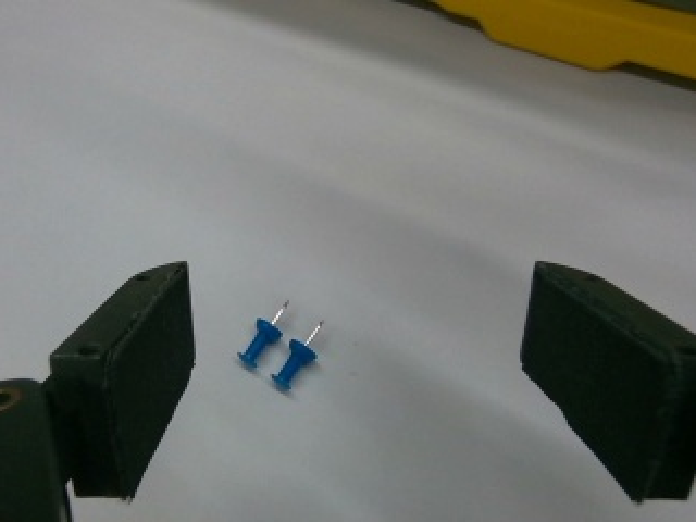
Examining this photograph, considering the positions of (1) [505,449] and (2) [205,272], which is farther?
(2) [205,272]

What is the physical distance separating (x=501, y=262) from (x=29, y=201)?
0.586ft

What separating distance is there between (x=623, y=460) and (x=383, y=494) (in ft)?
0.217

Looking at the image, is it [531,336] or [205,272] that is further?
[205,272]

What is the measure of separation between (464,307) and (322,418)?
0.184ft

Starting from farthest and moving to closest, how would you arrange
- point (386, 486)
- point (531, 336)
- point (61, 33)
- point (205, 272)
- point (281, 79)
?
point (61, 33) → point (281, 79) → point (205, 272) → point (386, 486) → point (531, 336)

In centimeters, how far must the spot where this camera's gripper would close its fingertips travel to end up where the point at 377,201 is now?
7.0

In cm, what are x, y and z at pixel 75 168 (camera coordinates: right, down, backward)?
(-11.2, -3.8, -18.6)

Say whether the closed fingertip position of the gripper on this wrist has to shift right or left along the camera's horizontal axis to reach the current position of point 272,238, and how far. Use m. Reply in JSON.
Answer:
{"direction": "left", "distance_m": 0.028}

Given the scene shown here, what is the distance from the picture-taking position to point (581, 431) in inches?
3.26

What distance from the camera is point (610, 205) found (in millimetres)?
174

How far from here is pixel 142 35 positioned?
23.7 cm

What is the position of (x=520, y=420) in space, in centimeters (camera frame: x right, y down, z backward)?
(4.7, 4.4, -13.3)

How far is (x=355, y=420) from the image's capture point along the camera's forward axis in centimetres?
13.3

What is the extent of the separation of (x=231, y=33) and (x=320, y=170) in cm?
10.7

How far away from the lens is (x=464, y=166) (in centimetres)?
18.5

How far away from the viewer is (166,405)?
8.0 cm

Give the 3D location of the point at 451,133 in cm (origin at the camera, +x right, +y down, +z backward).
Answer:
(4.2, -5.2, -19.4)

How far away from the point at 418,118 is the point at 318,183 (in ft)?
0.178

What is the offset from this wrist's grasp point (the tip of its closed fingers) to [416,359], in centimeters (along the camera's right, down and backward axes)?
(1.9, 2.3, -3.0)

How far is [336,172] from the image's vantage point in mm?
183

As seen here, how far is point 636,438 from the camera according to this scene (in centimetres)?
7.1

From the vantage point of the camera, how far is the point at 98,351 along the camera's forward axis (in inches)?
2.45

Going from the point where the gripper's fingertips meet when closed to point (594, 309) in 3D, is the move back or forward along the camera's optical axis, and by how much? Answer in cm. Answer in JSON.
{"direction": "back", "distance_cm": 3.4}

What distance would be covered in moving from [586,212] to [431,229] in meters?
0.055

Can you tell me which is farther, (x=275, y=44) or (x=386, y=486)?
(x=275, y=44)

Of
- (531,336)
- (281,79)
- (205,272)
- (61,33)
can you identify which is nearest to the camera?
(531,336)
